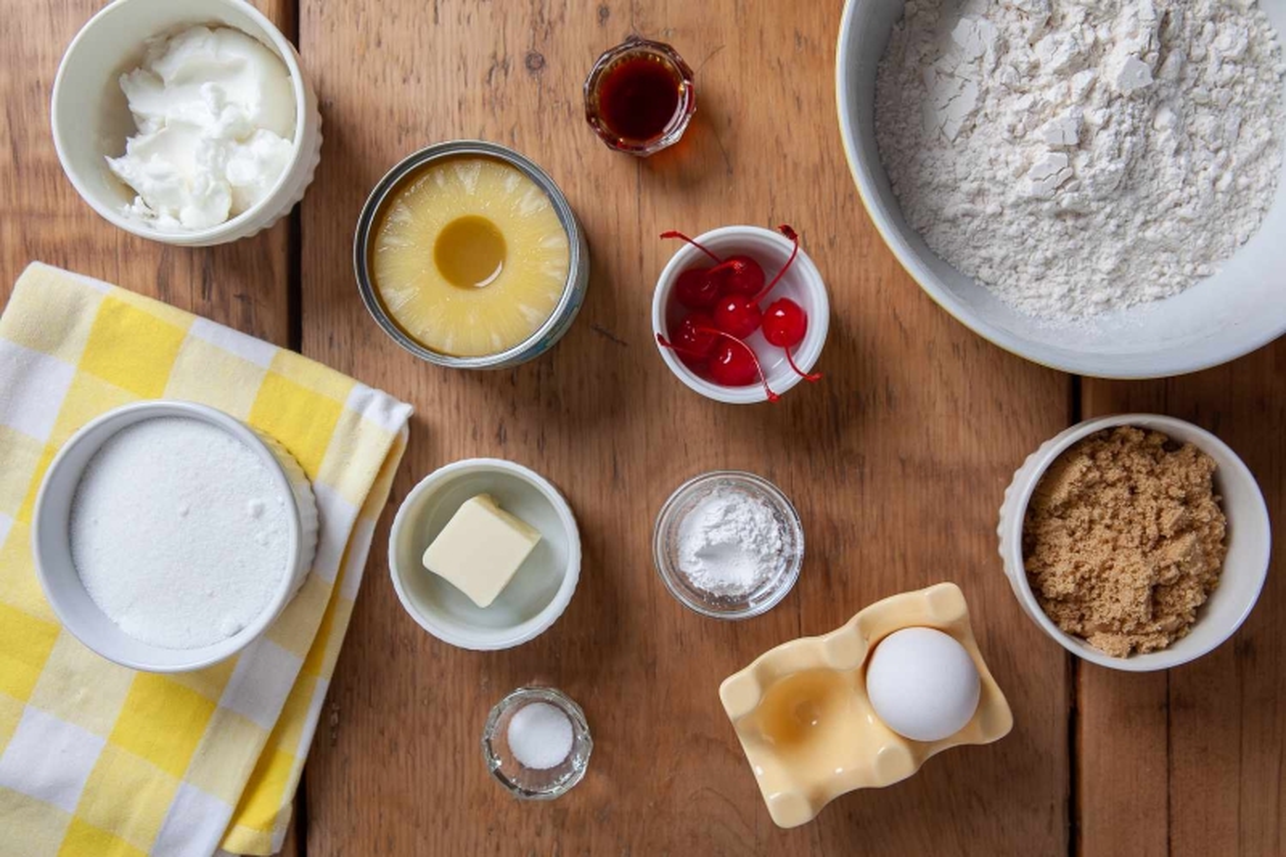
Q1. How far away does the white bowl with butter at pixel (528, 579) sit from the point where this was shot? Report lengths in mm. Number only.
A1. 487

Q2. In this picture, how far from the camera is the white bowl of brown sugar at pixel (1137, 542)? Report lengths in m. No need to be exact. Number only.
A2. 0.45

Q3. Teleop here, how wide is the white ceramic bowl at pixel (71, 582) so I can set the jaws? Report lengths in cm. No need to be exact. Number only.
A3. 10

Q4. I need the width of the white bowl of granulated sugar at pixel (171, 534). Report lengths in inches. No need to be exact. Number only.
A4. 4

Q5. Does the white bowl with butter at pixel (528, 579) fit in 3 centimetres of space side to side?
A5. no

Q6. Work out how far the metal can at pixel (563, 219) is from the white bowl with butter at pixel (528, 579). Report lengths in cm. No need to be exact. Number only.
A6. 14

